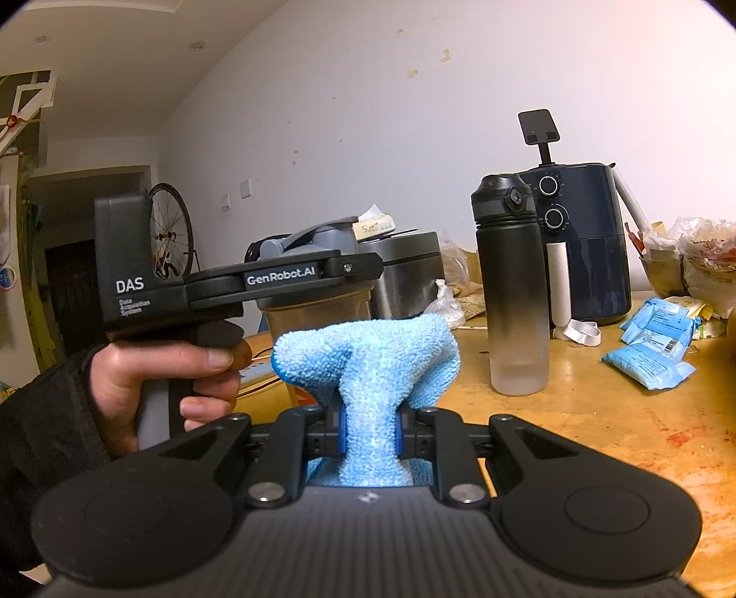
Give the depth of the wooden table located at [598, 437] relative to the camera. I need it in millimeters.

233mm.

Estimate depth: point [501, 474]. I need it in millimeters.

72mm.

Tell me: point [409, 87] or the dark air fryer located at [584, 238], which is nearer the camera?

The dark air fryer located at [584, 238].

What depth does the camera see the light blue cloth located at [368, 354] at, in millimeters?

110mm.

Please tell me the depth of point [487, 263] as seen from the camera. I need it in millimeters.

346mm.

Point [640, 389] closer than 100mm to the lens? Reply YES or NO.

NO.

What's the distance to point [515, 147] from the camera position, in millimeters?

879mm.

